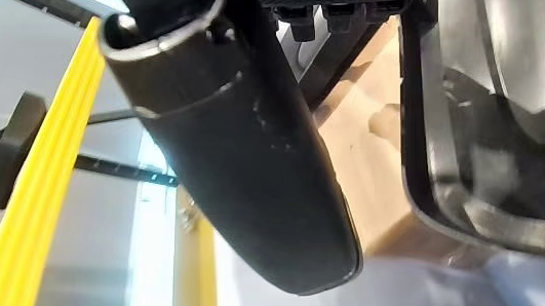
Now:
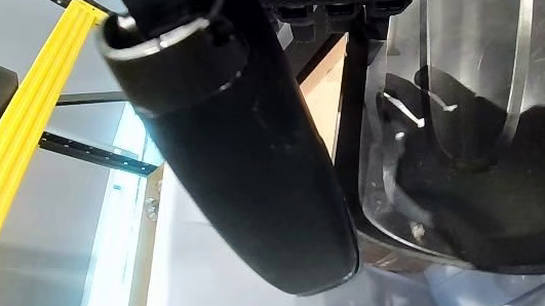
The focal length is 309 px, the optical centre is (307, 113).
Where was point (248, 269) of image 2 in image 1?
hidden
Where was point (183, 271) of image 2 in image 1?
[249, 279]
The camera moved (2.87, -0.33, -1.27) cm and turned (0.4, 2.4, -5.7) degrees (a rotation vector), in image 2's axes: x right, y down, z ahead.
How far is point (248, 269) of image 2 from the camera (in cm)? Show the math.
In image 1: hidden, so can't triangulate
Depth ≈ 24.1 cm
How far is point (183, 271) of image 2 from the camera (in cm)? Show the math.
In image 1: (249, 279)
Lens distortion: small
With the camera's turn undone = (249, 279) rotated by (-0.4, -2.4, 5.7) degrees = (219, 276)
Parallax in x = 219 - 183 = 36 px
Pixels from centre = 219 - 307 = -88 px
Depth = (focal length · move right - pixels from centre · move ahead) / parallax = (309 · 2.87 - (-88) · (-1.27)) / 36 = (886.83 - 111.76) / 36 = 775.07 / 36 = 21.5 cm
